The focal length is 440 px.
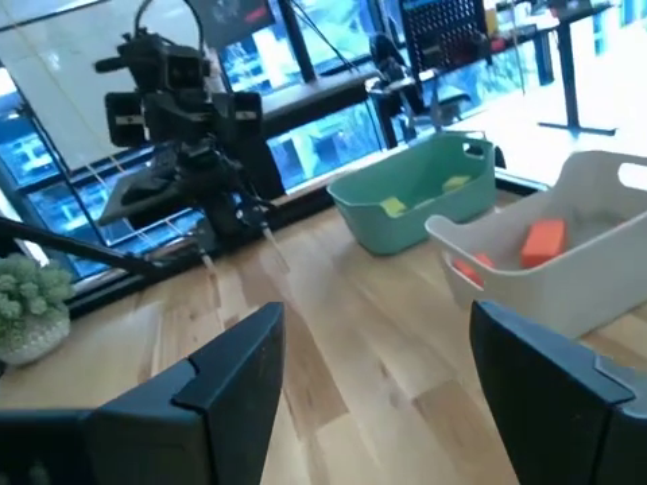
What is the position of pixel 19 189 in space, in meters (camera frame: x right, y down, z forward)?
(-2.251, -0.396, 3.306)

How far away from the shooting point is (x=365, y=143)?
11.494 feet

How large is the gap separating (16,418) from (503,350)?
7.9 centimetres

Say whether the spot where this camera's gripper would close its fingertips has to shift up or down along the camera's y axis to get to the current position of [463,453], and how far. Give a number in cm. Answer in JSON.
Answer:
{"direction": "down", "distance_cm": 11.8}

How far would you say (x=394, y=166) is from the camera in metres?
0.64

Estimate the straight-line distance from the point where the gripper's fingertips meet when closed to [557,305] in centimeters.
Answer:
24.3

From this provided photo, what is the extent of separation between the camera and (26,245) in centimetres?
68.8

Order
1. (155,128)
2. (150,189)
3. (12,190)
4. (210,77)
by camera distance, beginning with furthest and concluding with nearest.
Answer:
1. (12,190)
2. (150,189)
3. (210,77)
4. (155,128)

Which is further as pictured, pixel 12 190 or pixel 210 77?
pixel 12 190

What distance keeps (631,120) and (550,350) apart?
3.60 metres

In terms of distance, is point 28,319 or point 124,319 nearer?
point 28,319

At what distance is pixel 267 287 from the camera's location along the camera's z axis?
0.58 metres

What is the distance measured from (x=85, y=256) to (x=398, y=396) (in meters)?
0.56

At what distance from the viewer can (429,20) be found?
242.4 cm

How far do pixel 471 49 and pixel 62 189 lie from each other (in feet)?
10.10

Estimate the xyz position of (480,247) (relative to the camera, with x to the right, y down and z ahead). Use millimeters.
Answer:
(156, 5, 425)

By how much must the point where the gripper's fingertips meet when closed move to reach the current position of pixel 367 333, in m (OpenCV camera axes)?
(0.028, 0.069, 0.314)

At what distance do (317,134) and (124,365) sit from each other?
3.08 meters

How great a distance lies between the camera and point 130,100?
53.0 centimetres

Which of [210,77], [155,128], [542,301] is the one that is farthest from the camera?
[210,77]

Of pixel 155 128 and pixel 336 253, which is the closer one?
pixel 155 128

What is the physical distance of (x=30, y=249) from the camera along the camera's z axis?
0.69 meters

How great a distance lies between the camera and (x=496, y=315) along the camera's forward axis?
0.09 meters

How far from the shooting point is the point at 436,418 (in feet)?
1.01

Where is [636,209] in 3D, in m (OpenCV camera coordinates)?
(0.291, -0.031, 0.390)

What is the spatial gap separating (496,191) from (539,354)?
564mm

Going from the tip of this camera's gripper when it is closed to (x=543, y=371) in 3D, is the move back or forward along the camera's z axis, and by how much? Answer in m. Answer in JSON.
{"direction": "back", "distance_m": 0.037}
